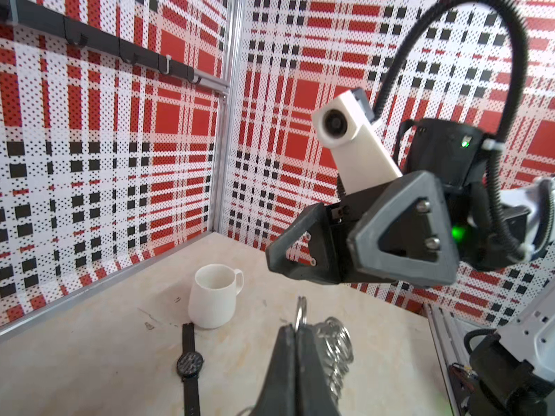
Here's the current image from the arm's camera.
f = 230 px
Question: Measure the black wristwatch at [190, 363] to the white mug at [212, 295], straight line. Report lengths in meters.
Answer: 0.103 m

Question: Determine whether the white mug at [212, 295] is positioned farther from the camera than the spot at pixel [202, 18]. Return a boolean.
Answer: false

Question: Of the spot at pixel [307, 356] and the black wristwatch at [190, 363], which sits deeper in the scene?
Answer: the black wristwatch at [190, 363]

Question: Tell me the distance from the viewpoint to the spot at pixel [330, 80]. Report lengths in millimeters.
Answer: 635 mm

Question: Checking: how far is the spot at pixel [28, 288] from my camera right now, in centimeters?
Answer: 48.2 cm

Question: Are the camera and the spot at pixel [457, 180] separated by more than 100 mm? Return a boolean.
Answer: true

